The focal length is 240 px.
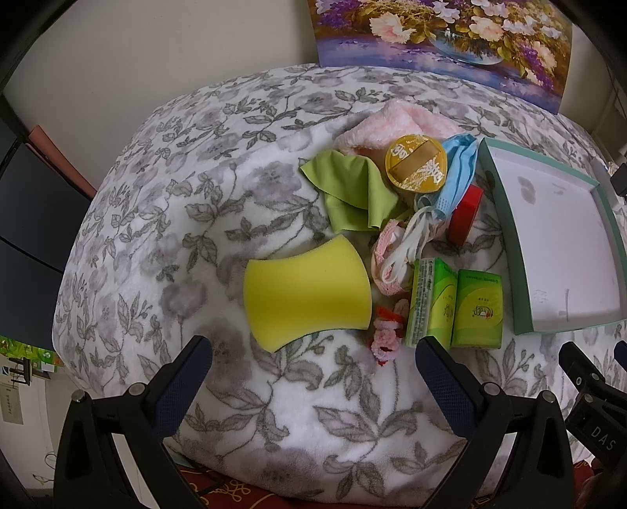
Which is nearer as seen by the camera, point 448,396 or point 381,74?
point 448,396

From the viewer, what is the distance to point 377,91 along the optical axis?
308mm

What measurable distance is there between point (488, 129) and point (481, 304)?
0.954 ft

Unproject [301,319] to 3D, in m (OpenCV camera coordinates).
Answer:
(-0.008, 0.037, 0.176)

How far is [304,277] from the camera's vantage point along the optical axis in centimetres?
18.0

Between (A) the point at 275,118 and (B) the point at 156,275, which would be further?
(A) the point at 275,118

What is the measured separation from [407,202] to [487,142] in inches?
6.54

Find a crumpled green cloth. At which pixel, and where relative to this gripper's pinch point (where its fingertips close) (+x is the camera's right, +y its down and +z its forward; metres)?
[352, 192], offset (0.038, -0.105, 0.082)

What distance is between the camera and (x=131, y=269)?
26.1 centimetres

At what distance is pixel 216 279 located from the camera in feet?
0.758

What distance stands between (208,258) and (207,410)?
0.157 meters

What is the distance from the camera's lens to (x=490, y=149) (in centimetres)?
21.7

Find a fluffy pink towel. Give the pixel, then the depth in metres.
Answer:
(396,123), 0.185 metres

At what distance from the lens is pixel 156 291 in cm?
24.0

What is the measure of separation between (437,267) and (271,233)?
0.158m

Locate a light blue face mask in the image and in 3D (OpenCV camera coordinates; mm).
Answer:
(458, 176), at (115, -73, 154)

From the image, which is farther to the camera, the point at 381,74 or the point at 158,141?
the point at 158,141

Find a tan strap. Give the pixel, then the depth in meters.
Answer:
(417, 168), 0.158 meters

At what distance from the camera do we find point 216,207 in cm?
26.4

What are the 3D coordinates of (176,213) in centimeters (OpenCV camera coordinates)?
(-18.0, -7.4, 27.8)

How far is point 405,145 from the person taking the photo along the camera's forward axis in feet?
0.528
